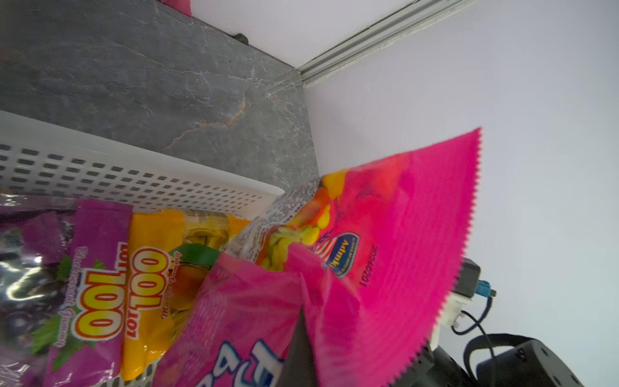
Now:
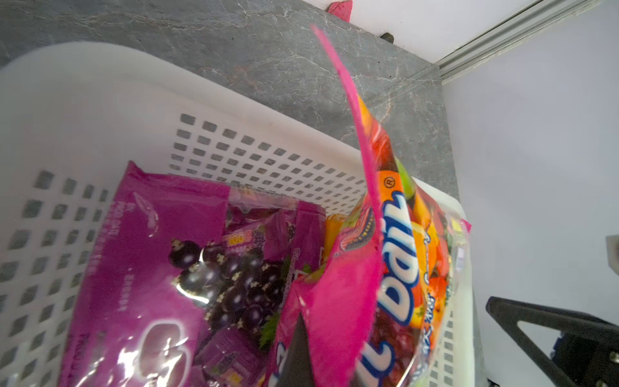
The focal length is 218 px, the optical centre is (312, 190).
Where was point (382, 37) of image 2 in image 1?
[234, 37]
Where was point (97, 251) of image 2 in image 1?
out of view
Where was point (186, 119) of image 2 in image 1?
out of view
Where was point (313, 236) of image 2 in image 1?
[106, 232]
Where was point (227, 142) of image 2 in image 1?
out of view
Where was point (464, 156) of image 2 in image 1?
[322, 149]
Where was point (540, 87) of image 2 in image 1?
[364, 98]
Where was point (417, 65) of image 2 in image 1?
[276, 68]
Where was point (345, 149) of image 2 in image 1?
[121, 149]
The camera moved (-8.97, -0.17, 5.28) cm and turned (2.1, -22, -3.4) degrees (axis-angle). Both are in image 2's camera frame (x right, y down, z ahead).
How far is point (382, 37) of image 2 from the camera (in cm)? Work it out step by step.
In image 1: (234, 37)
Lens distortion: small, but non-square pixels can throw off triangulation
Depth by eye ≈ 39.3 cm
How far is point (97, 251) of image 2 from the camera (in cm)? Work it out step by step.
In image 1: out of view, so can't triangulate
Depth by eye ≈ 9.7 cm
